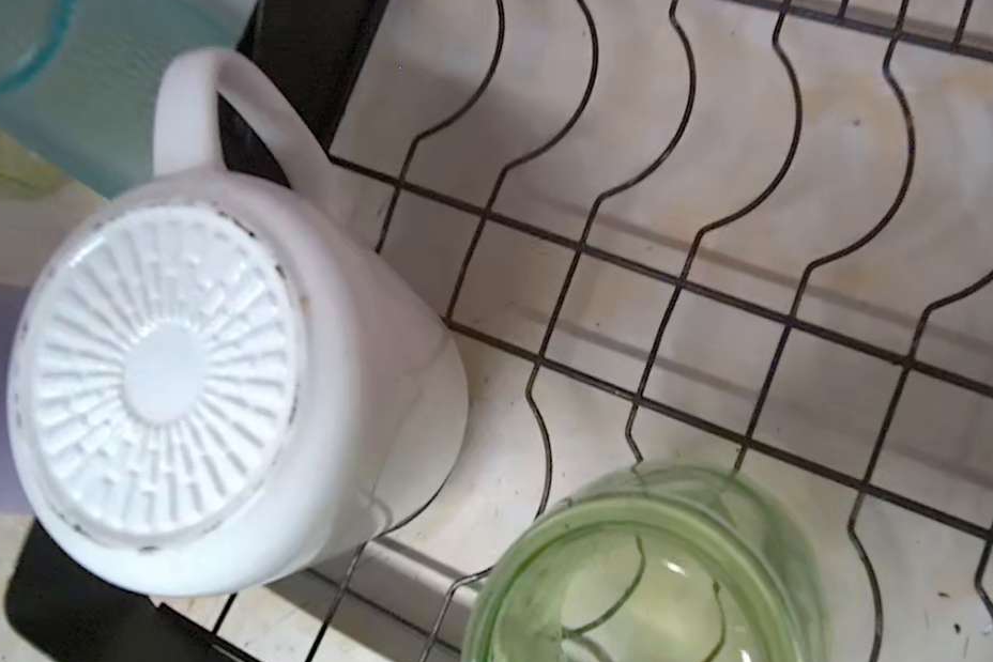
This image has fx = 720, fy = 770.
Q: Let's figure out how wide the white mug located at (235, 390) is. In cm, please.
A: 9.1
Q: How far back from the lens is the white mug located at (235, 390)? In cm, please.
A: 15.7
